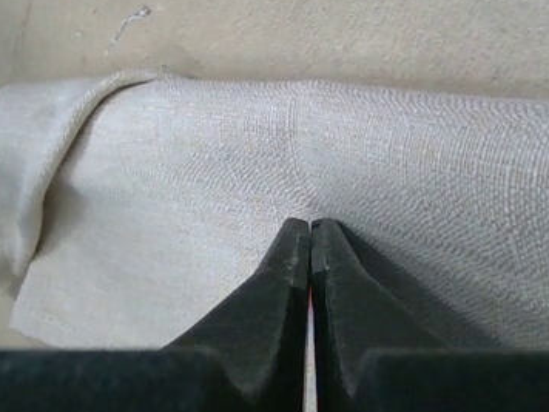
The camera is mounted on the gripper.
Operator: What's the camera depth reading for pixel (173, 93)?
a. 11.4 centimeters b. 18.1 centimeters
Robot: b. 18.1 centimeters
Operator: Report the point-to-point distance between pixel (478, 276) and pixel (77, 255).
a. 21.9 centimeters b. 32.1 centimeters c. 15.0 centimeters d. 10.3 centimeters
Robot: c. 15.0 centimeters
Operator: closer one? pixel (77, 255) / pixel (478, 276)
a. pixel (77, 255) b. pixel (478, 276)
Robot: b. pixel (478, 276)
Operator: Depth comparison between pixel (266, 164) and pixel (153, 270): which is farther?
a. pixel (266, 164) b. pixel (153, 270)
Robot: b. pixel (153, 270)
Operator: Camera distance of pixel (14, 118)?
a. 7.2 centimeters b. 4.0 centimeters c. 13.0 centimeters d. 23.5 centimeters
Robot: d. 23.5 centimeters
Operator: How far is pixel (282, 3) from where the picture was taken?
a. 48.2 centimeters b. 15.8 centimeters c. 27.6 centimeters
Robot: b. 15.8 centimeters
